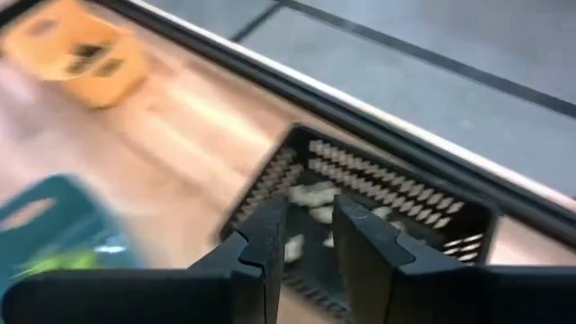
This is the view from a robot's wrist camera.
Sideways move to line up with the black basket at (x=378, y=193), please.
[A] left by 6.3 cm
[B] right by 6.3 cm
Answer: B
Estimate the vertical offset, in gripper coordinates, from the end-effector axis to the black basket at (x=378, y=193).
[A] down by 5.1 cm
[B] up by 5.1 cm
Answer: A
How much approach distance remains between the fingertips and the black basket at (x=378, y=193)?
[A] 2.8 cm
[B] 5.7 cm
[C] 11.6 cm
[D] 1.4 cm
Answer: C
